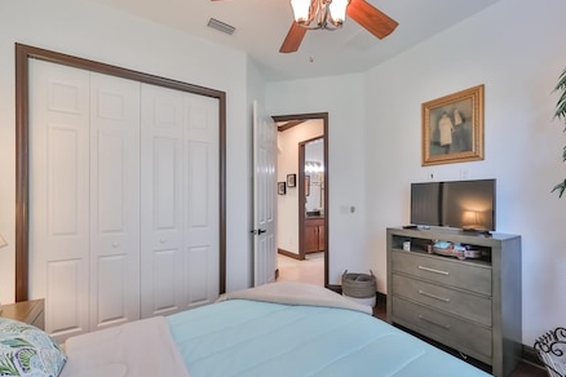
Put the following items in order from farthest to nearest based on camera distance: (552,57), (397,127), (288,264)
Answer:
(288,264) → (397,127) → (552,57)

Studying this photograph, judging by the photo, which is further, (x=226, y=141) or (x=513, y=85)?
(x=226, y=141)

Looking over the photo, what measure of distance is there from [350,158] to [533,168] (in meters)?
1.77

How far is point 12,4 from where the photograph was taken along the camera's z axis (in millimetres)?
2131

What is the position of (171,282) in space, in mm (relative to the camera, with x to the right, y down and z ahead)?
(-998, 856, 2663)

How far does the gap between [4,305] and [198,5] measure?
8.08ft

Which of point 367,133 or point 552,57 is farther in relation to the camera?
point 367,133

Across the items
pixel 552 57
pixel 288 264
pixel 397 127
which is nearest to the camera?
pixel 552 57

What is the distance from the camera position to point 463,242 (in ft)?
6.68

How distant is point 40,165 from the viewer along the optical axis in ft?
7.23

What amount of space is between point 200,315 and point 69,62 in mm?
2118

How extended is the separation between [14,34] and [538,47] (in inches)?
144

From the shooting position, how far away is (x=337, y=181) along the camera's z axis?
3.50 m

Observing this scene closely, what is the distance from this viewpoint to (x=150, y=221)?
2.60 m

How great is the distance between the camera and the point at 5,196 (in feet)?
6.78

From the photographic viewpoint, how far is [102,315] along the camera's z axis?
7.78 feet

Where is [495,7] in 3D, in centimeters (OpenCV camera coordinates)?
(166, -141, 223)

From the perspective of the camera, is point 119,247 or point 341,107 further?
point 341,107

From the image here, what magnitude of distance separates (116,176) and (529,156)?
3.17m

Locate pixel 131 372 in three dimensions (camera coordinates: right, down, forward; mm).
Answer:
(-532, 655, 1040)

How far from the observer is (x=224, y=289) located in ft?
9.49

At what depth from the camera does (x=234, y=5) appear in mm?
2339

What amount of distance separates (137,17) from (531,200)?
3.41m
